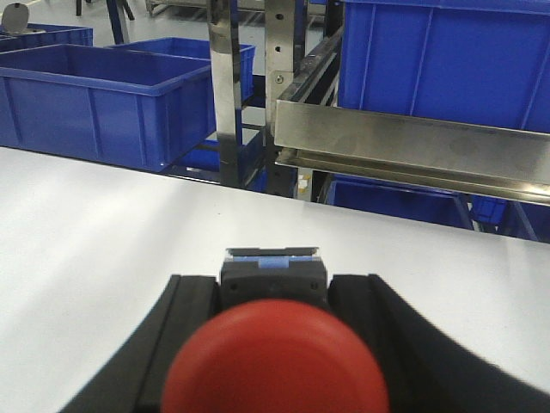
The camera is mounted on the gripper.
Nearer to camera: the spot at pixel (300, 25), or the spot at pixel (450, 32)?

Pretty sure it's the spot at pixel (450, 32).

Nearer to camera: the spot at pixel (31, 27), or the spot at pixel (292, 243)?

Pretty sure it's the spot at pixel (292, 243).

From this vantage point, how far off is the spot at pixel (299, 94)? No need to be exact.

Looks like 65 centimetres.

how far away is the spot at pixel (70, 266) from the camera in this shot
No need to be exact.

Somewhere near 59 centimetres.

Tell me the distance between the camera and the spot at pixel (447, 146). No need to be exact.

56 centimetres or so.

